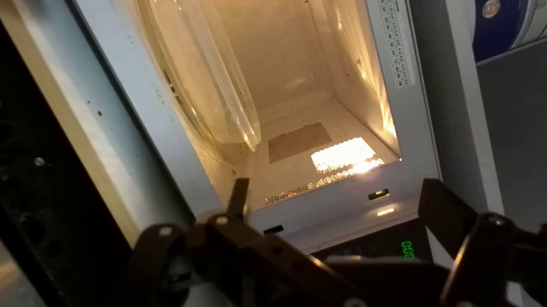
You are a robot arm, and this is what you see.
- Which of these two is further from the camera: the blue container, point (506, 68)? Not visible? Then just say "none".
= point (506, 68)
